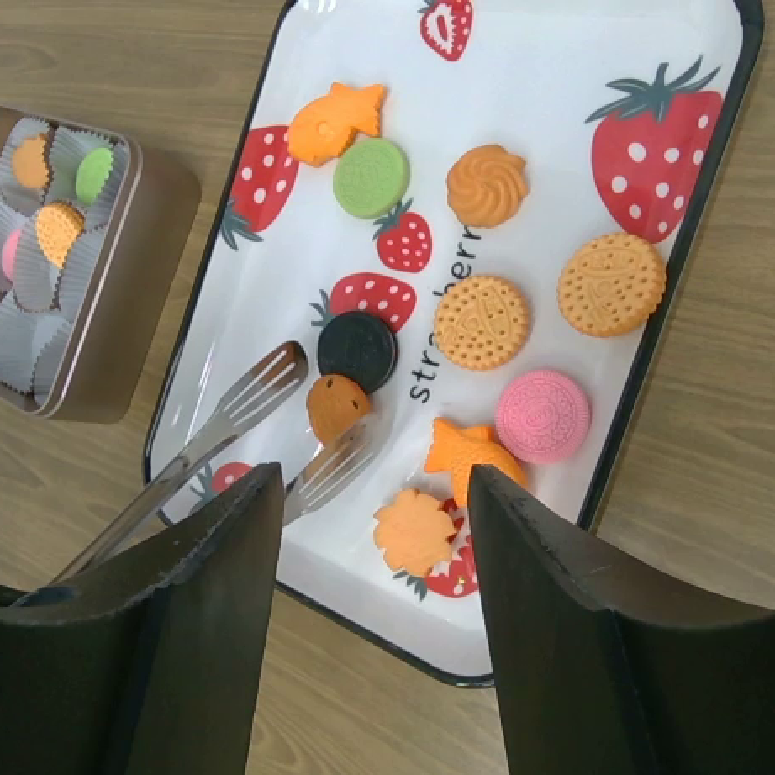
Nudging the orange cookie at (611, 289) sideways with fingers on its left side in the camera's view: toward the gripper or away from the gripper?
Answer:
away from the gripper
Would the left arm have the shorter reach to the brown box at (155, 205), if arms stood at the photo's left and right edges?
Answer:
yes
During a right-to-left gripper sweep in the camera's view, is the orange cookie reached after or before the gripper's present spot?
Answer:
before
